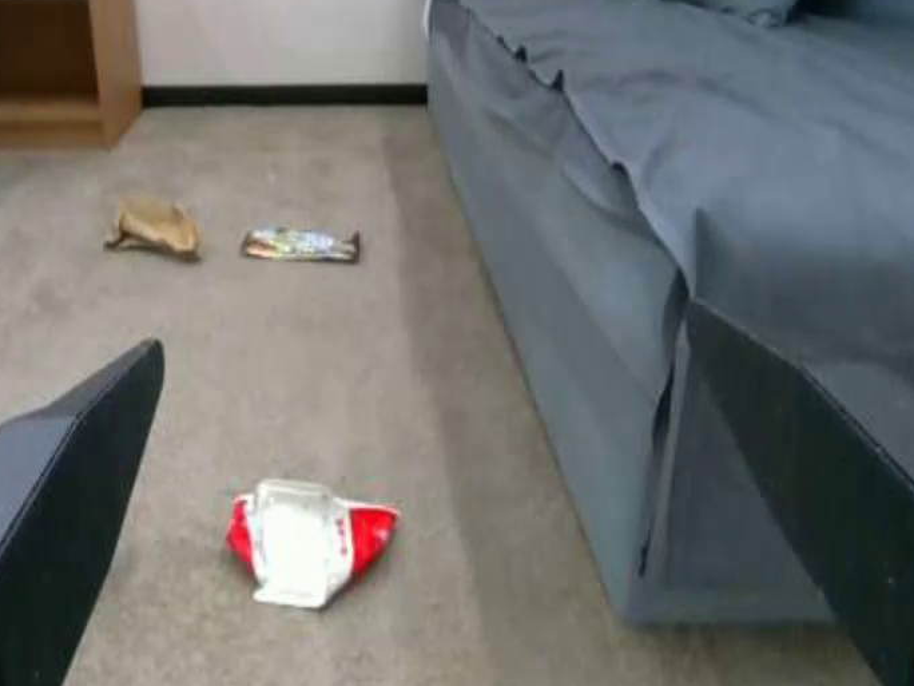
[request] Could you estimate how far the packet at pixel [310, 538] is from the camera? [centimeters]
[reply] 60.7 centimeters from the camera.
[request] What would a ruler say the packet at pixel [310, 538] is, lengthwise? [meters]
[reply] Roughly 0.139 meters at its longest.
